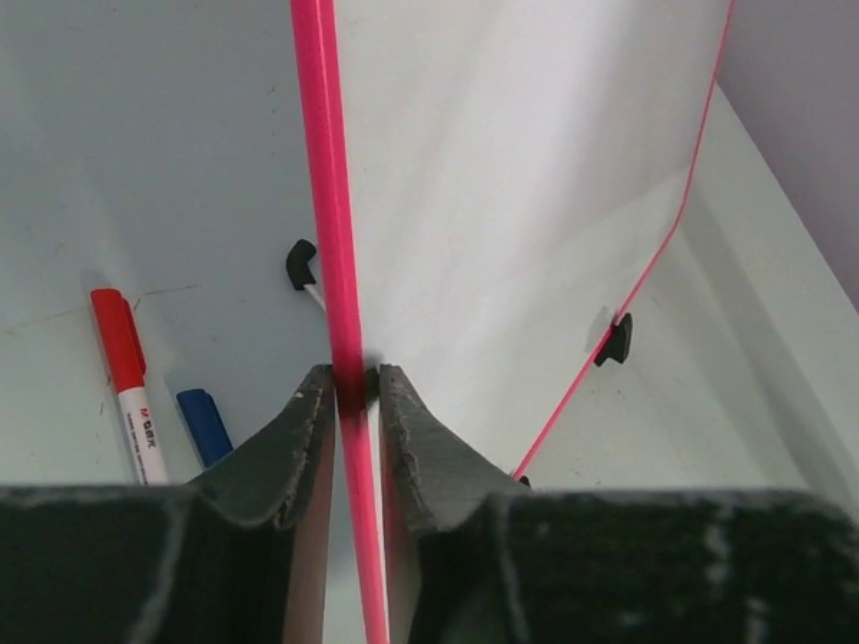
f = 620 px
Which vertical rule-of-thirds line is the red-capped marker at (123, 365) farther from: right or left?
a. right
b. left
a. right
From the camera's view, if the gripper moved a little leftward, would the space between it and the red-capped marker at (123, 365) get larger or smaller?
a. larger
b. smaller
b. smaller
